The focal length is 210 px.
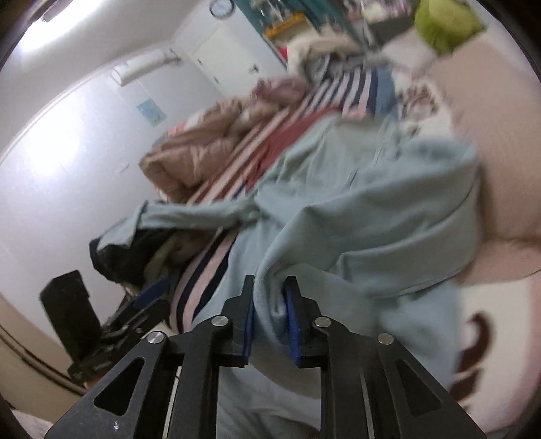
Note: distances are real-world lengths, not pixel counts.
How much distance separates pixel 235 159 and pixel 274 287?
0.784 metres

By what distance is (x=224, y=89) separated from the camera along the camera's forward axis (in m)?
2.993

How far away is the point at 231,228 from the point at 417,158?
1.211ft

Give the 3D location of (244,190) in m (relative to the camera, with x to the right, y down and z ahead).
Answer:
(-0.056, -0.103, 0.540)

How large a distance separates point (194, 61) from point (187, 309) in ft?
13.058

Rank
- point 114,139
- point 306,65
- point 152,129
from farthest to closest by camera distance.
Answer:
point 152,129, point 114,139, point 306,65

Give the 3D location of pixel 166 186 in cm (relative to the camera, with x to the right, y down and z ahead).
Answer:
(-41.7, -18.2, 78.9)

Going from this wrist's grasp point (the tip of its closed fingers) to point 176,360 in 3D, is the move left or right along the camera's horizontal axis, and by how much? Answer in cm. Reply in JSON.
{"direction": "left", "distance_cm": 3.6}

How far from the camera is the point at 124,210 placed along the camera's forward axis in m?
1.980

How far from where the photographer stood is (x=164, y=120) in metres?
2.351

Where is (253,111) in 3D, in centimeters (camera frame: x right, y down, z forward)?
(-6.9, -64.3, 100.8)

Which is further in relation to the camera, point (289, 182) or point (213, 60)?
point (213, 60)

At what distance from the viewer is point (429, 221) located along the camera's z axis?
0.444 feet

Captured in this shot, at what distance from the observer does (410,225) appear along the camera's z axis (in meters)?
0.147

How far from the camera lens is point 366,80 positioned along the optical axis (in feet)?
2.118

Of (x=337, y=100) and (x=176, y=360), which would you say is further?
(x=337, y=100)

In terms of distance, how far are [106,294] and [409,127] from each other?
2673 millimetres

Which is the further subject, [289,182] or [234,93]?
[234,93]

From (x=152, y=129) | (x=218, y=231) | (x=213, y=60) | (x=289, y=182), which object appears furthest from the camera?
(x=213, y=60)

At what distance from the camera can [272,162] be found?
1.501ft

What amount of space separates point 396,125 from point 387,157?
0.312ft

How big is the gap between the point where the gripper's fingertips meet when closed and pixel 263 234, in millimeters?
215

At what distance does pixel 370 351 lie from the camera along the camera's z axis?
6.1 cm

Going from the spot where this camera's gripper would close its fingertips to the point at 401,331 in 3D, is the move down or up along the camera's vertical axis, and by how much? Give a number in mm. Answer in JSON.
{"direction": "down", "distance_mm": 41}

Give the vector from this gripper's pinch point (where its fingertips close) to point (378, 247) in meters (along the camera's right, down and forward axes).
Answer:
(0.094, -0.021, 0.028)

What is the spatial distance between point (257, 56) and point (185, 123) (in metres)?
2.224

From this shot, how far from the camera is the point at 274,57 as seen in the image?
2.248m
